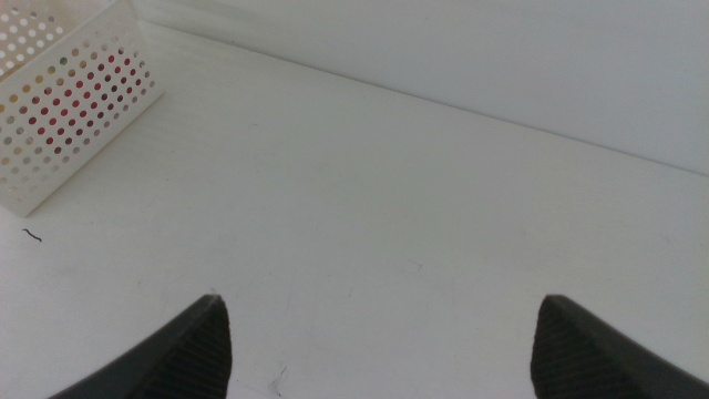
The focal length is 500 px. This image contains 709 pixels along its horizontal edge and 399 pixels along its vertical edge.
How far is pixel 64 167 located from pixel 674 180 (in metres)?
0.663

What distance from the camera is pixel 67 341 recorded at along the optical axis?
472 millimetres

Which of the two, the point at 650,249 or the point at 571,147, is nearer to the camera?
the point at 650,249

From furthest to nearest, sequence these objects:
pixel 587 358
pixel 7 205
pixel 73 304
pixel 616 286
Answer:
1. pixel 7 205
2. pixel 73 304
3. pixel 616 286
4. pixel 587 358

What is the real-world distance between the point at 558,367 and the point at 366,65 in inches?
23.53

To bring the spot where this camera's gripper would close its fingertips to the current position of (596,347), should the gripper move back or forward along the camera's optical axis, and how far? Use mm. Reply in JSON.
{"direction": "back", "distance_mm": 28}

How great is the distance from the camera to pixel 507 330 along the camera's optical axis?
44.5 centimetres

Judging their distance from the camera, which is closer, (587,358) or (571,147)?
(587,358)

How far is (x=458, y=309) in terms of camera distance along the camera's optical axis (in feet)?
1.520

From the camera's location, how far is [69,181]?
589 millimetres

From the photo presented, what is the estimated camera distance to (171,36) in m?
0.740

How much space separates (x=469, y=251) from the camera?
50.3cm

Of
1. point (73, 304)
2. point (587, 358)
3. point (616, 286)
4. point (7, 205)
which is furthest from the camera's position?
point (7, 205)

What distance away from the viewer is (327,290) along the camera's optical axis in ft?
1.608

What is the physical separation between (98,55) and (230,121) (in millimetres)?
159

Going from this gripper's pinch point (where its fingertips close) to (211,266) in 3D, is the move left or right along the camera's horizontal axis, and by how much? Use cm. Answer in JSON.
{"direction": "left", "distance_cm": 15.2}

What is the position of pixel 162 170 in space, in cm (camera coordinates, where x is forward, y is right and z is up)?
(58.7, -22.5, 3.3)

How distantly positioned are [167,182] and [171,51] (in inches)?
9.62

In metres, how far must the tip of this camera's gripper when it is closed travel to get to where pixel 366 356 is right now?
0.343

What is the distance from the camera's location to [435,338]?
0.448 metres

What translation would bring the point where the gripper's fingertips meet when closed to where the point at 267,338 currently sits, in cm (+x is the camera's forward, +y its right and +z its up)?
(34.0, -8.6, -9.6)

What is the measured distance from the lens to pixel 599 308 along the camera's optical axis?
449mm

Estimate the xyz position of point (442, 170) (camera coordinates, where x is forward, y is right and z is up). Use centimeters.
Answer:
(57.0, 10.0, 3.3)

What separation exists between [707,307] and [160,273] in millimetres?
510

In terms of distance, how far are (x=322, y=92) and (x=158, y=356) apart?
1.937 ft

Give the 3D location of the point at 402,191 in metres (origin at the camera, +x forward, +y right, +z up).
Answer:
(0.560, 0.054, 0.008)
